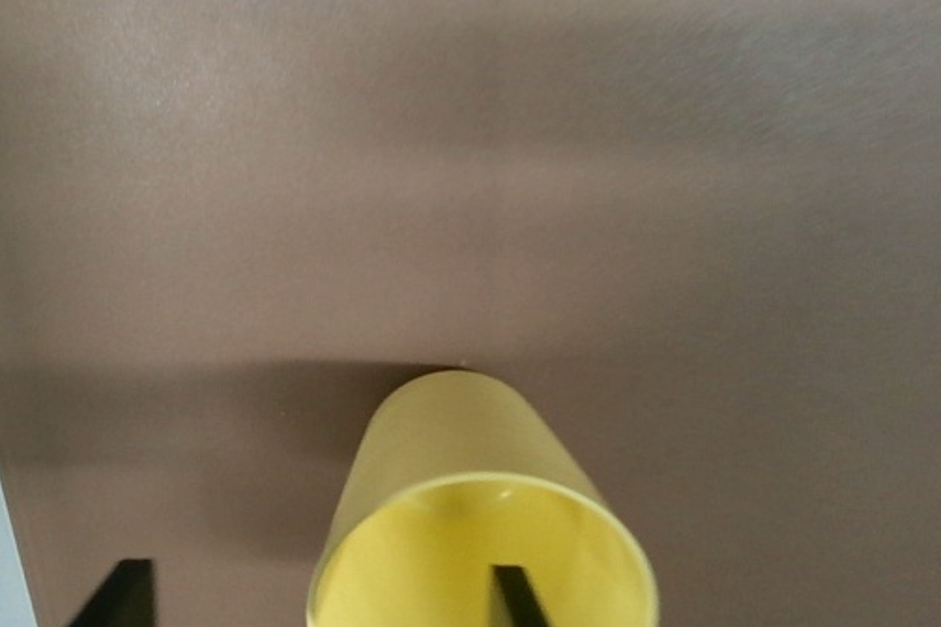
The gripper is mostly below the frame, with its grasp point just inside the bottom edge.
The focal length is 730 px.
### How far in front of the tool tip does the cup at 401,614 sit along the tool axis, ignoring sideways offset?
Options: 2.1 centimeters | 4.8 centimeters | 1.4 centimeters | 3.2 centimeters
3.2 centimeters

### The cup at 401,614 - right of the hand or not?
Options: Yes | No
Yes

